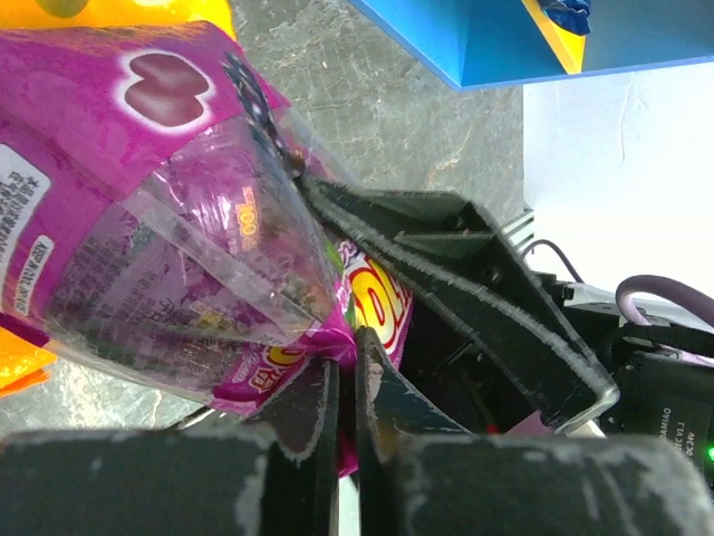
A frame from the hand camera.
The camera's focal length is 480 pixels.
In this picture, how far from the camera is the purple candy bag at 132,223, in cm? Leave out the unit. 10
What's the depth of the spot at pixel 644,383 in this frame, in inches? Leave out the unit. 8
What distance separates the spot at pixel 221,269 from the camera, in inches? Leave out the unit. 4
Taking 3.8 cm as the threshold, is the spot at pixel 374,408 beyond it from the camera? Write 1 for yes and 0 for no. 1
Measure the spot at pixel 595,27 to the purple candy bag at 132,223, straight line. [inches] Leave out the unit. 21
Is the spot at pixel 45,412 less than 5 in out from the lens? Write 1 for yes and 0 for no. 0
